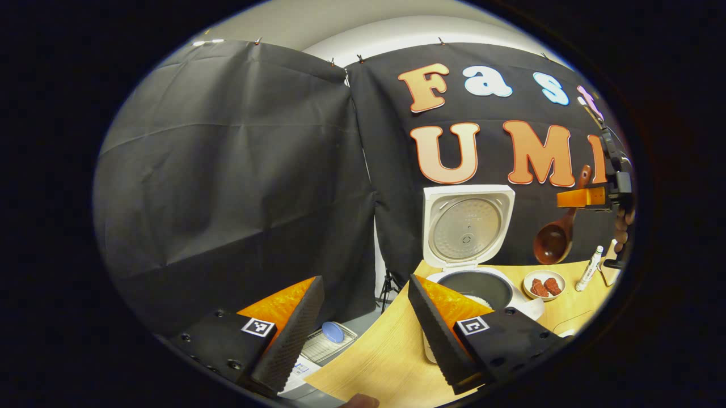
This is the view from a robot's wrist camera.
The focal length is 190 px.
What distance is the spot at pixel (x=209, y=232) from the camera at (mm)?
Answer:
Around 368 millimetres
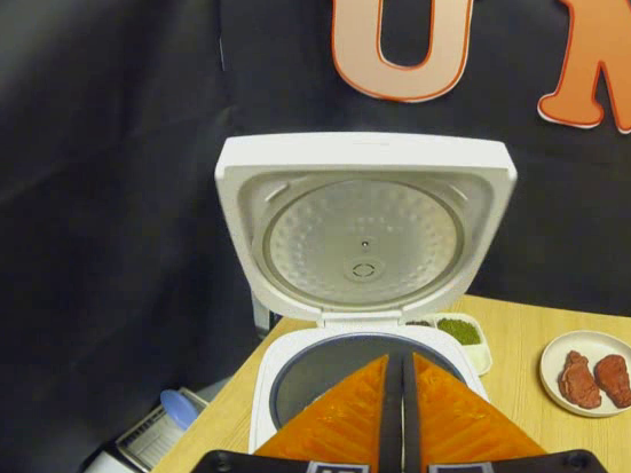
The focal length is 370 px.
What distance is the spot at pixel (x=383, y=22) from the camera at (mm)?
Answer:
Around 581 millimetres
